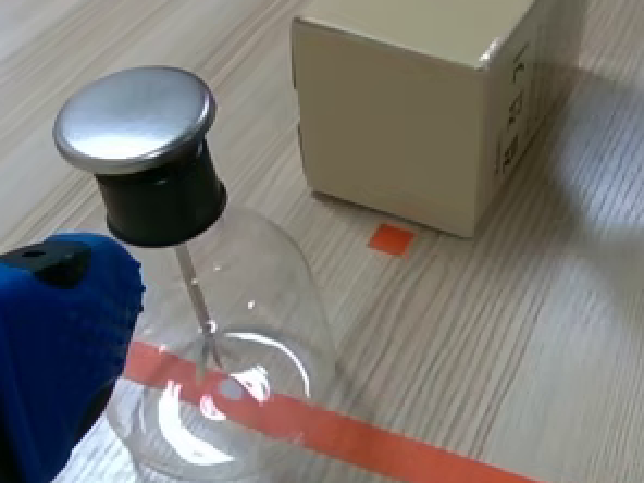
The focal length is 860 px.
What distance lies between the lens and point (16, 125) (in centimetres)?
52.5

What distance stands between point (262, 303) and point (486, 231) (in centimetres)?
16.5

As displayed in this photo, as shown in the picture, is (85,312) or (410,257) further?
(410,257)

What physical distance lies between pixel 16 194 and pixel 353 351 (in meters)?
0.215

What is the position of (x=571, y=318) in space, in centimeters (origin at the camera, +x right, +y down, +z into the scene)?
(11.6, 3.6, 38.9)

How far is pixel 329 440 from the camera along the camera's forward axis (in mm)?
355

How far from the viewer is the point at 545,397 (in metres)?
0.360

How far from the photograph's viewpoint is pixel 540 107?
1.557ft

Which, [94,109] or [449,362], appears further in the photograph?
[449,362]

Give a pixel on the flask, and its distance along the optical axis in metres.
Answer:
(196,329), 0.301 metres

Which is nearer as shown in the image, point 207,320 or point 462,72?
point 207,320

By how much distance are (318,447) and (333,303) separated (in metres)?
0.078

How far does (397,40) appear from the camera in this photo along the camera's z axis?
372 millimetres

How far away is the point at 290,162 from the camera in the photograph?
48.3 centimetres

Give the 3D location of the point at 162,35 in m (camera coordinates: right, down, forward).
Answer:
(-0.106, -0.138, 0.585)

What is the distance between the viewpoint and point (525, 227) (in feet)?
1.426

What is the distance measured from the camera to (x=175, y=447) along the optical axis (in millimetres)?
327

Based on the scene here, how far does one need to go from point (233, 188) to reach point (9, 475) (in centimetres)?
38.1
